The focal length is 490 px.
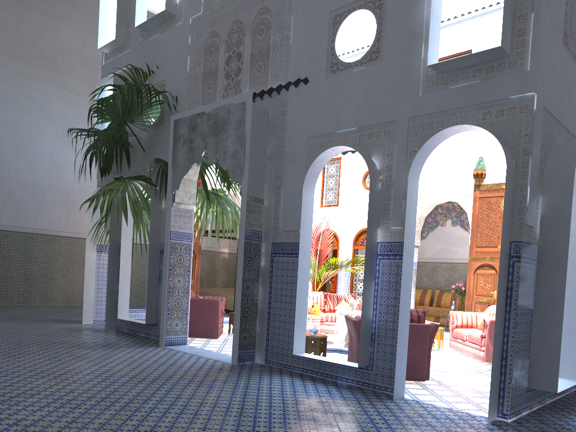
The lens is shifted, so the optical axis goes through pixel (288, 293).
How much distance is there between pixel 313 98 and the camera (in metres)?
4.13

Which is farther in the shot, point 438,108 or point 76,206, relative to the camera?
point 76,206

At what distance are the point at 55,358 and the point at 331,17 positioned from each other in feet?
12.0

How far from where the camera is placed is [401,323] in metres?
3.41

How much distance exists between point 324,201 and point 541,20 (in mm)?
7244

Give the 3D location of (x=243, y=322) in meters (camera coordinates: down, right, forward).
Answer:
(0.26, -0.40, 4.44)

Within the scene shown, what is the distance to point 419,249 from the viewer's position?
11.1m

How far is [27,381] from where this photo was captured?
10.9ft

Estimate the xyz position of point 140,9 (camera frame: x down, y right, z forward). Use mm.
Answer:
(-3423, -1770, 5927)

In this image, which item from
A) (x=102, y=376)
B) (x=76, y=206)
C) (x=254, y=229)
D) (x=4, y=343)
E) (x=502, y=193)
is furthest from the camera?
(x=76, y=206)

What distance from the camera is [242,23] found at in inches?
188

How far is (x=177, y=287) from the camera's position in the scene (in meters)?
5.18

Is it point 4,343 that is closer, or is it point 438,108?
point 438,108

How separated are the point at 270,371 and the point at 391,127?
2.16m

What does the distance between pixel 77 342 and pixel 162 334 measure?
89 centimetres

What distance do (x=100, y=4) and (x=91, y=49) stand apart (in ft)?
10.6

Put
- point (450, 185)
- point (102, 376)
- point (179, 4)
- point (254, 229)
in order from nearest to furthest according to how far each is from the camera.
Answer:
point (102, 376) → point (254, 229) → point (179, 4) → point (450, 185)

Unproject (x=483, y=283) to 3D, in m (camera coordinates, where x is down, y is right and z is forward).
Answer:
(-0.16, 3.06, 7.71)

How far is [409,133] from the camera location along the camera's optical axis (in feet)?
11.5

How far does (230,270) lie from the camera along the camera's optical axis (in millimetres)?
12247

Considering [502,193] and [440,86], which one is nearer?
[440,86]

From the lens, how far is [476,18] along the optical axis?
7917mm

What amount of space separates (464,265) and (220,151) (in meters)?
7.30
